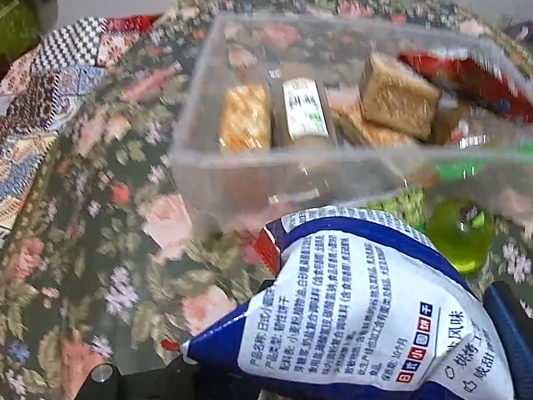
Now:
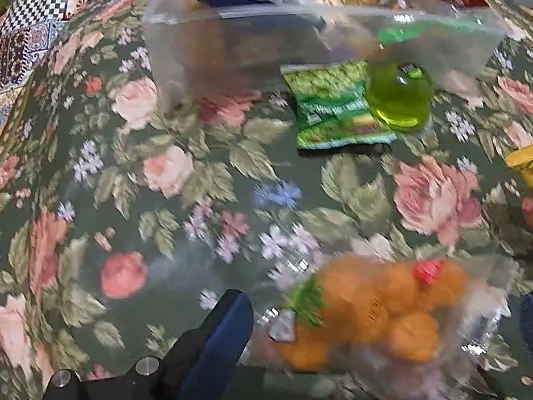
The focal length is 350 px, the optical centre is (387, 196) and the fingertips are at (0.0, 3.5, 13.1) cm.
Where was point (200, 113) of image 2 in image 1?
[242, 249]
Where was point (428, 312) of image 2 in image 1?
out of view
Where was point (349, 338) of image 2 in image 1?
out of view
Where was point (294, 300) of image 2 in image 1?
out of view
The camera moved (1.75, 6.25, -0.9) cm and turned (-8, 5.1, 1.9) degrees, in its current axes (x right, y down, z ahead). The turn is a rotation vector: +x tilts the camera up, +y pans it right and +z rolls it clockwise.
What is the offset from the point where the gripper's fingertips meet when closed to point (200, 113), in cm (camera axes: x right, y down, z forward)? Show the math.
Match in image 1: (242, 249)
Lens distortion: too large to triangulate
Estimated depth ≈ 20.3 cm
Right of the camera ≈ -12.4 cm
Down from the camera ≈ -5.4 cm
Offset = (right, down, depth) - fingertips = (-12.4, -5.4, 20.3) - (0.0, 3.5, 13.1) = (-12.4, -8.9, 7.2) cm
Between the fingers? no
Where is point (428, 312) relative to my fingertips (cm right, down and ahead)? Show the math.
Match in image 1: out of view, so can't triangulate
Estimated depth ≈ 12.5 cm
Right of the camera ≈ 1.5 cm
Down from the camera ≈ 4.4 cm
Offset = (right, down, depth) - fingertips = (1.5, 4.4, 12.5) - (0.0, 3.5, 13.1) = (1.5, 0.9, -0.6) cm
Between the fingers? yes
